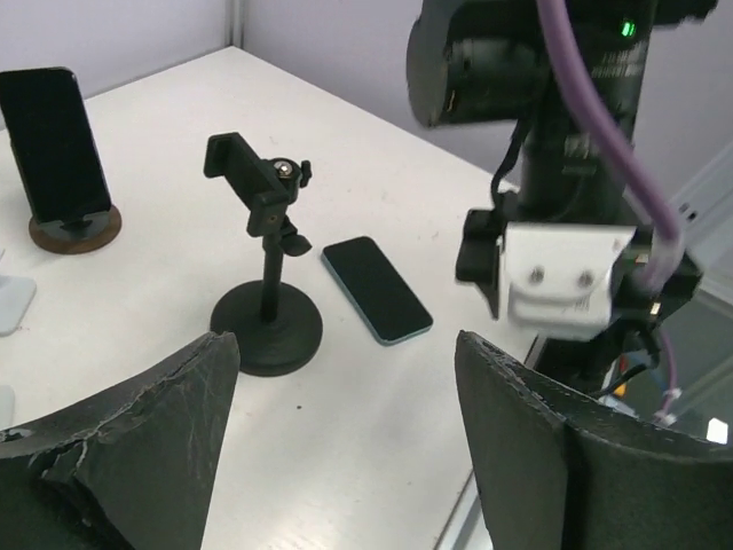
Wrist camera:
Question: which one closer to camera, the surface at (682,102) or the brown round stand located at (75,246)?
Answer: the brown round stand located at (75,246)

Question: Guess how far the empty black stand located at (272,264) is from the lens. Use cm.
Answer: approx. 42.2 cm

Question: Could you figure out which of the surface at (407,163) and the surface at (441,358) is farther away?
Answer: the surface at (407,163)

Question: Is it the case that the phone located at (376,289) is closer to the camera than the surface at (397,222)? (yes/no)
Answer: yes

Question: What distance separates the surface at (517,449) from the camera in cm?
Answer: approx. 9.6 cm

Question: i need the depth for the surface at (396,283)
Use cm.
Answer: approx. 57.4 cm

Question: Could you estimate how far the surface at (501,96) is from the camera in cm?
Answer: approx. 23.8 cm

